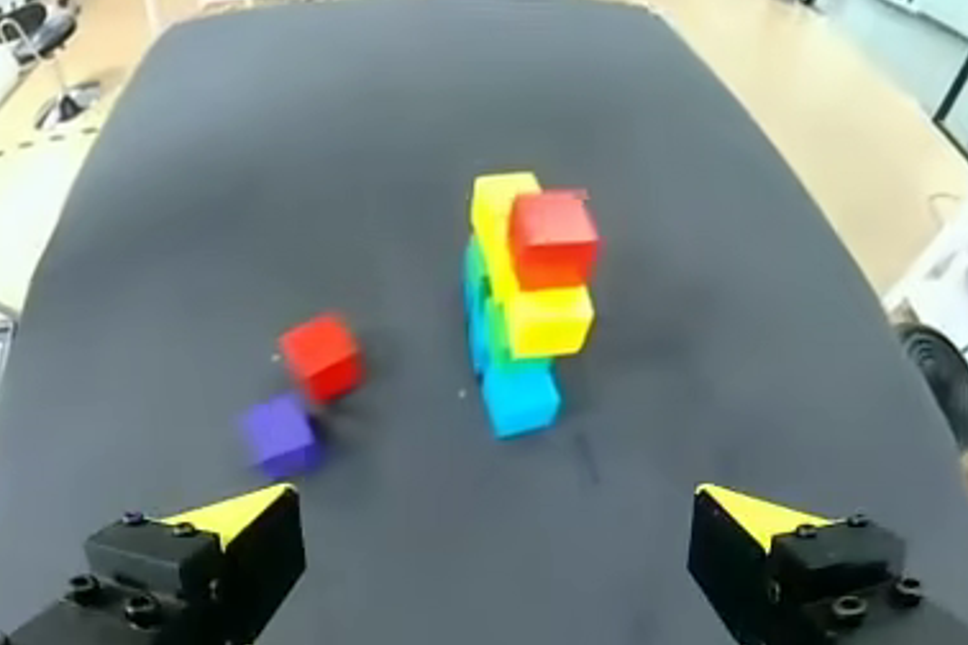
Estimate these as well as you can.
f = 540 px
In a mirrored, selfie-style preview of this shot, which way from the yellow cube at (546, 323) is the purple cube at (285, 449): right or left?
right
Was the camera aimed too far right to have the purple cube at (285, 449) centred?
yes
Would moving the yellow cube at (546, 323) leftward in the camera view bring it horizontally closer to the red cube at (321, 349)?
yes
Plotting raw top-origin pixel (x, y) centers on a standard y-up chart, which point sits nearer the chart's top, the yellow cube at (546, 323) or the purple cube at (285, 449)?
the purple cube
Suppose the picture is drawn on a screen starting at its top row. Which shows up first, the purple cube at (285, 449) or the yellow cube at (546, 323)?
the yellow cube
